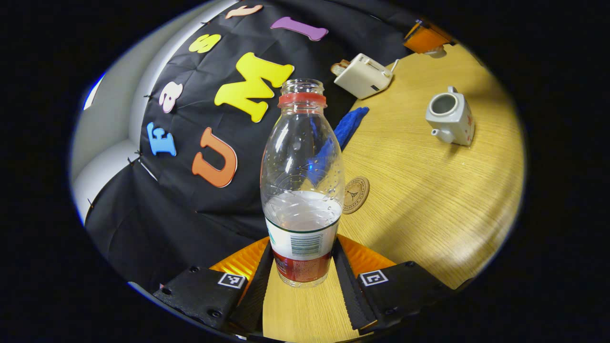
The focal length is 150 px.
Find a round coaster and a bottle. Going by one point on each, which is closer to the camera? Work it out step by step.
Round coaster: at (356, 187), depth ≈ 32.7 cm
Bottle: at (301, 165), depth ≈ 8.8 cm
Comparison: 8.8 < 32.7
Closer to the camera: bottle
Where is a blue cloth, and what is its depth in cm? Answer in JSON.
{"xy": [348, 125], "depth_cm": 50.8}
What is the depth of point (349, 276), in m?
0.074
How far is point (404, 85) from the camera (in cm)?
31.5
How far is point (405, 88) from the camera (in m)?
0.308
